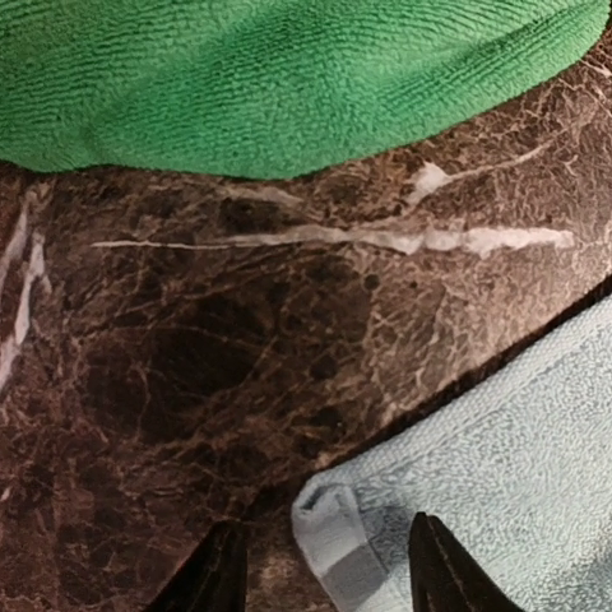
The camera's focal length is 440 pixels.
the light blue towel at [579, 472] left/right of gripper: right
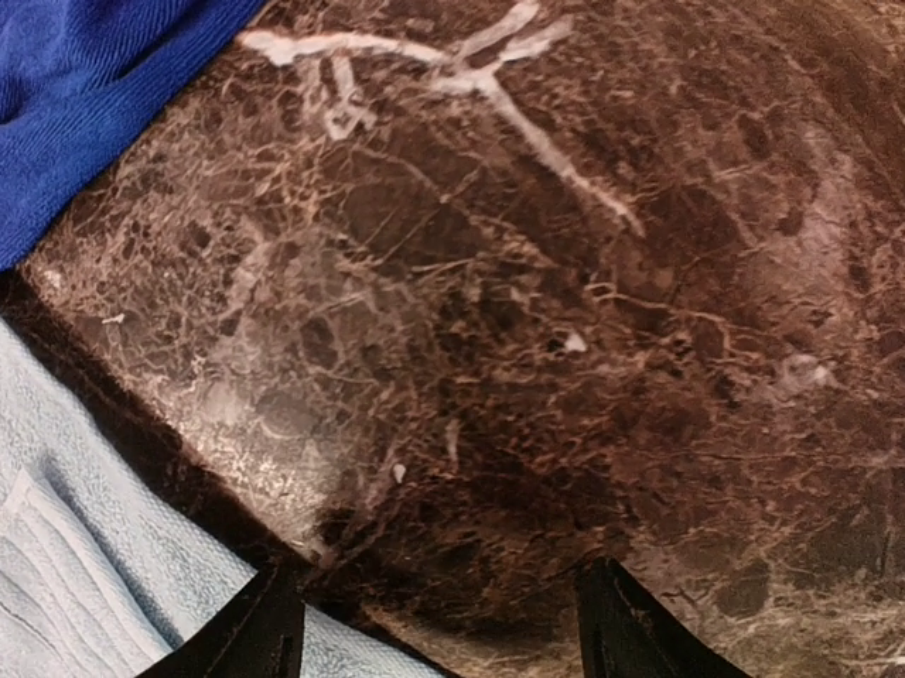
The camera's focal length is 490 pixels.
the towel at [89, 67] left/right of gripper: left
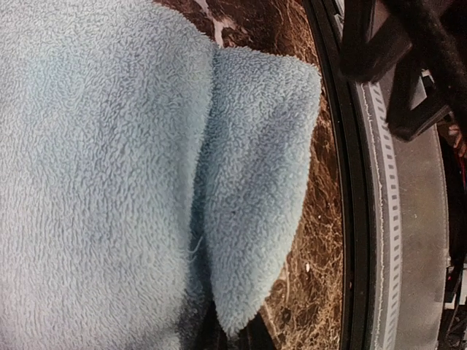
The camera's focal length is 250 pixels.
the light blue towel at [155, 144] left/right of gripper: left
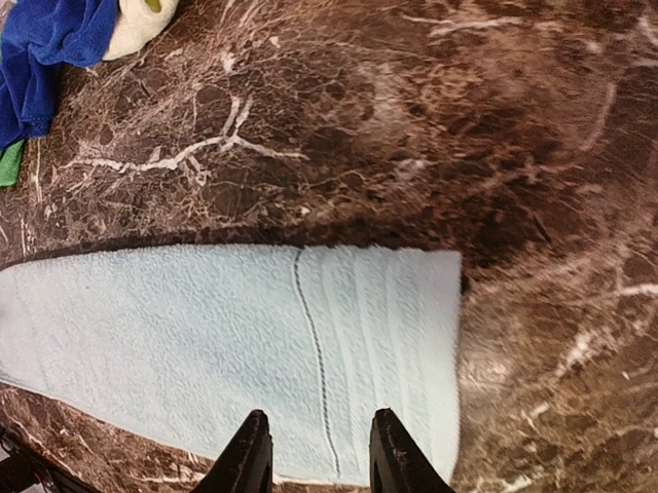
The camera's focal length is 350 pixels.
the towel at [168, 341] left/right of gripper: left
